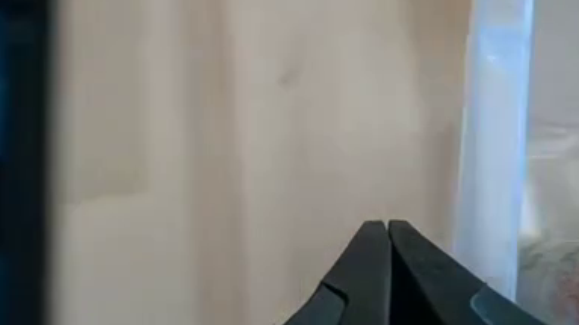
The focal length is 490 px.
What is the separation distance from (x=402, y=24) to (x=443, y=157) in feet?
0.23

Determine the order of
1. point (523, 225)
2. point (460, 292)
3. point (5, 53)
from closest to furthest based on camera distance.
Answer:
point (460, 292) → point (523, 225) → point (5, 53)

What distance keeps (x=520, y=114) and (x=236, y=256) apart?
15.4 centimetres

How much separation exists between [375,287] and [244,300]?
0.17 m

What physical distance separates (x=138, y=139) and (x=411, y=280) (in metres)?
0.20

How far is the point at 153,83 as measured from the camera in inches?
10.12

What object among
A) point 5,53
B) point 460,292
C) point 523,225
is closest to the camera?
point 460,292

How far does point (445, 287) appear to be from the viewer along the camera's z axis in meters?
0.07

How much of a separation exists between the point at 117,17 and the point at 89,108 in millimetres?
49

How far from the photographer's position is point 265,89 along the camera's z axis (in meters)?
0.25

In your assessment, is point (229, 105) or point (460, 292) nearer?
point (460, 292)

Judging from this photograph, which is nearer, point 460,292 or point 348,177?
point 460,292

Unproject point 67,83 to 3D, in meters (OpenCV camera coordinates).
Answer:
(-0.111, -0.040, 0.262)

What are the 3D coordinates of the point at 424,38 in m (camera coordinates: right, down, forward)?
(0.069, -0.063, 0.245)

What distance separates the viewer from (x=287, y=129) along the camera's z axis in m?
0.25

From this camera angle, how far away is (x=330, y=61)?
24.8 cm

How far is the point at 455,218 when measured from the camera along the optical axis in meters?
0.23

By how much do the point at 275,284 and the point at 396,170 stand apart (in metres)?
0.08

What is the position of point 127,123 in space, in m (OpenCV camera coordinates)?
(-0.079, -0.020, 0.255)

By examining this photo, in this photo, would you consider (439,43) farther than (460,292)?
Yes

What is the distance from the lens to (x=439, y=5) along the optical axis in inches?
9.71

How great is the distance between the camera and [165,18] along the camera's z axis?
26.2cm

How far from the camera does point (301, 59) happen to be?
25.0cm
